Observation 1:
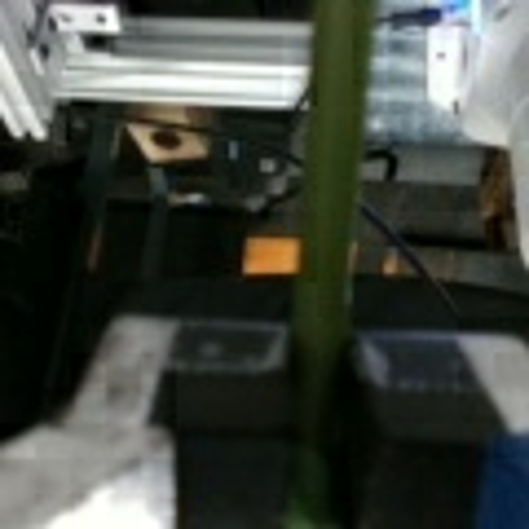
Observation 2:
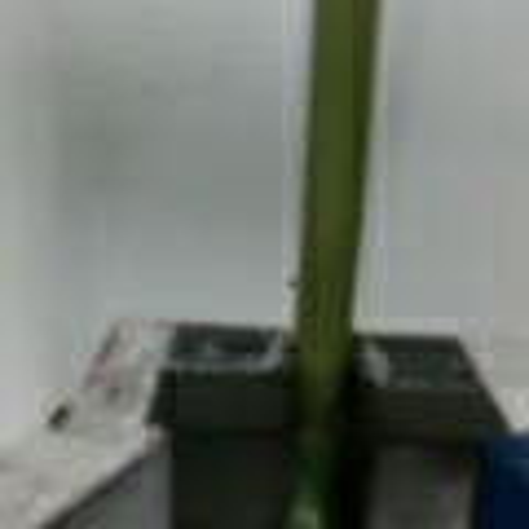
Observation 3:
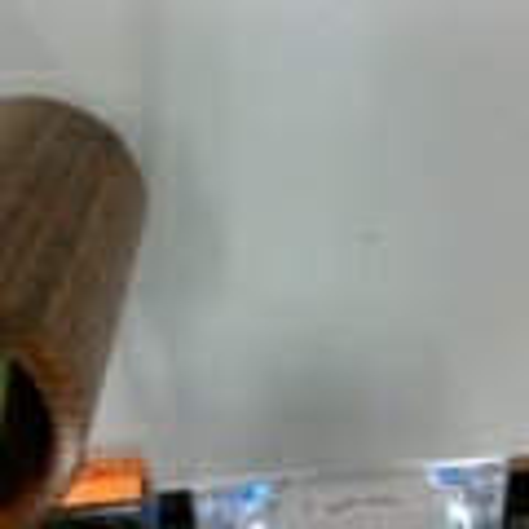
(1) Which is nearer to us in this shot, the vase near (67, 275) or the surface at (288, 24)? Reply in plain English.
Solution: The nearer to the camera, of the vase near (67, 275) and the surface at (288, 24), is the vase near (67, 275).
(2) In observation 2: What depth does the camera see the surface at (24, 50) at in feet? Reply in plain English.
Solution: The distance from the camera to the surface at (24, 50) is 0.6 ft.
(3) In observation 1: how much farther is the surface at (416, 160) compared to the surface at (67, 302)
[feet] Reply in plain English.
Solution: Along the optical axis, the surface at (416, 160) is offset behind the surface at (67, 302) by 2.6 ft.
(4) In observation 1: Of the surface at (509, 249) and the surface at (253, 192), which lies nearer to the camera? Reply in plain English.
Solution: Between the surface at (509, 249) and the surface at (253, 192), the one that comes first in depth is the surface at (509, 249).
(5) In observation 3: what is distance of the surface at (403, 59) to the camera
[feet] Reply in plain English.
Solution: As far as I can tell, the surface at (403, 59) is 0.9 ft from the camera.
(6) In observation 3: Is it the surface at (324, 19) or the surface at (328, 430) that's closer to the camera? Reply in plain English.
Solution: Between the surface at (324, 19) and the surface at (328, 430), the lens is nearest to the surface at (324, 19).
